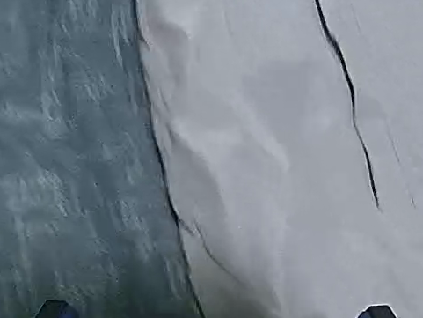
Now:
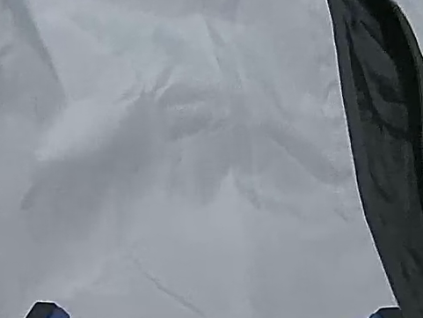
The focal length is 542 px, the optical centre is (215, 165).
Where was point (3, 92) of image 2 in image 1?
out of view
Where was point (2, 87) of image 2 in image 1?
out of view
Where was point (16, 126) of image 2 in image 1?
out of view
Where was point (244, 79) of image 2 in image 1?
out of view
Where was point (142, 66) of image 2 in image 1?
out of view
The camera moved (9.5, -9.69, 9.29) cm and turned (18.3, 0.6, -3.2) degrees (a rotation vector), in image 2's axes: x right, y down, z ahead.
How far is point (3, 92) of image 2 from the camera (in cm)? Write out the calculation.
Match in image 1: out of view, so can't triangulate
Depth ≈ 19.8 cm
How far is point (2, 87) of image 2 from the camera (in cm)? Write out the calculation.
Match in image 1: out of view, so can't triangulate
Depth ≈ 19.9 cm
